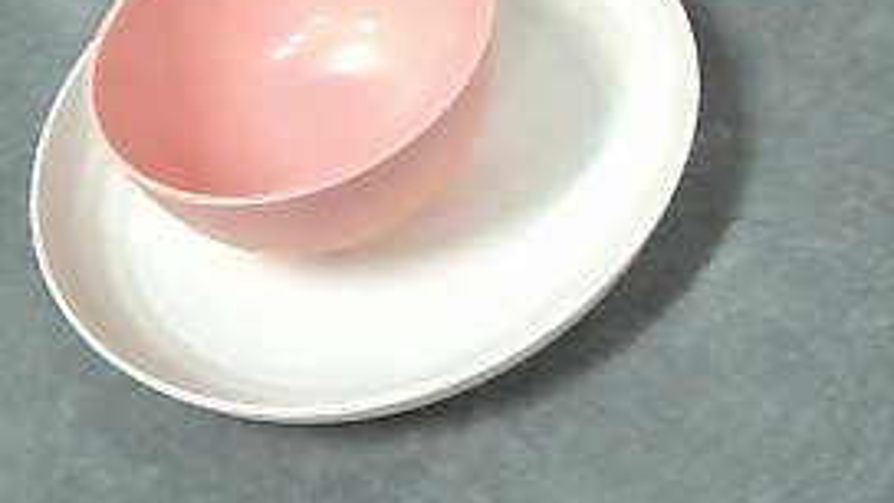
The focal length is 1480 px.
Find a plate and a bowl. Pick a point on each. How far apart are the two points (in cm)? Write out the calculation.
Plate: at (379, 330), depth ≈ 41.0 cm
Bowl: at (294, 67), depth ≈ 46.1 cm
Offset in the image plane ≈ 8.6 cm
Depth offset = 46.1 − 41.0 = 5.1 cm
Straight-line distance = √(offset in the image plane² + depth offset²) = √(8.6² + 5.1²) = 10.0 cm
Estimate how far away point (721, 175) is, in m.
0.415
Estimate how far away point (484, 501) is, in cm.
38.1
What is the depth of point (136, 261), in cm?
44.3
